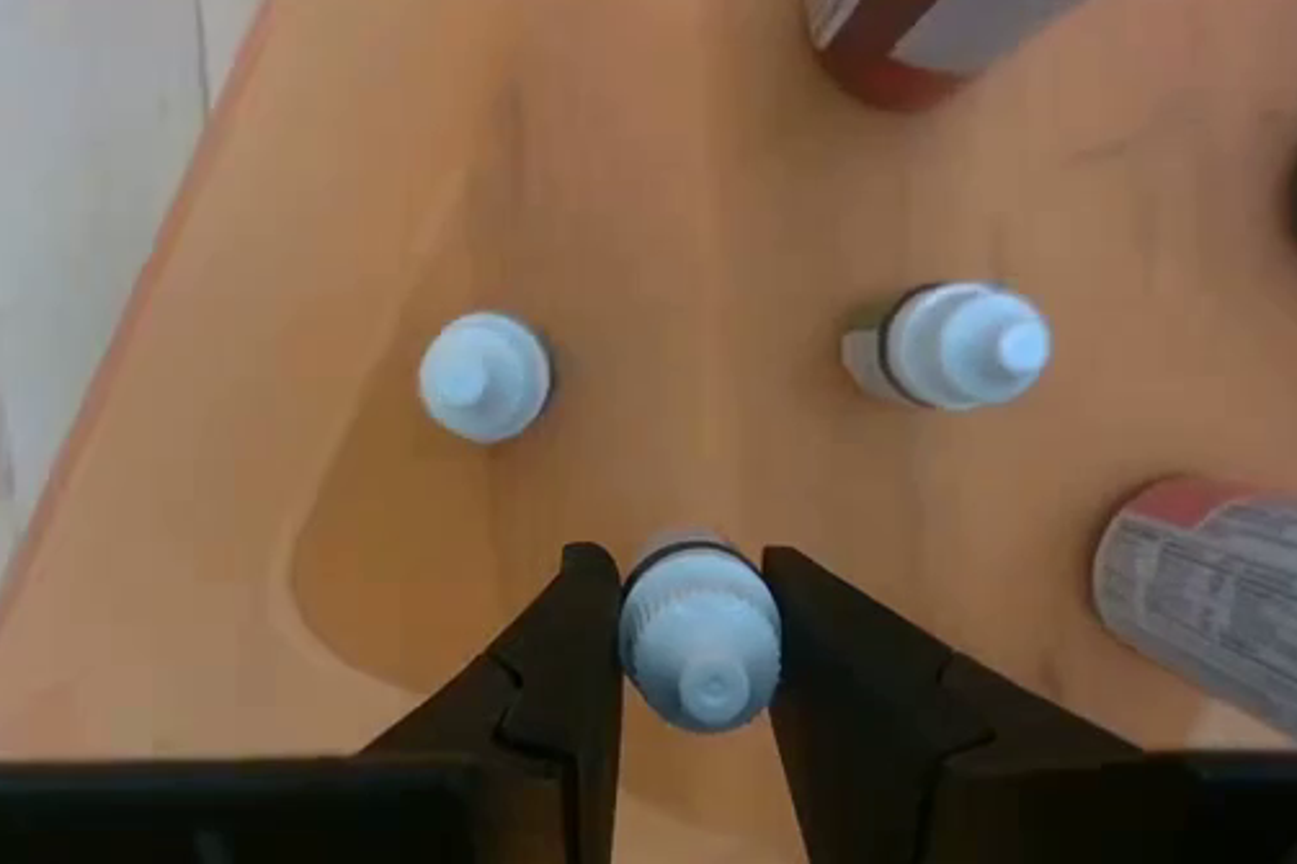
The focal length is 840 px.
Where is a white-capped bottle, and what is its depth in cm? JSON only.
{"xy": [700, 628], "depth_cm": 8.5}
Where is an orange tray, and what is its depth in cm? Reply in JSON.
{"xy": [168, 481], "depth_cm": 15.3}
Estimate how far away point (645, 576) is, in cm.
9.3
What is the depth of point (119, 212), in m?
0.149
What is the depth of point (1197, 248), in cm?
14.8
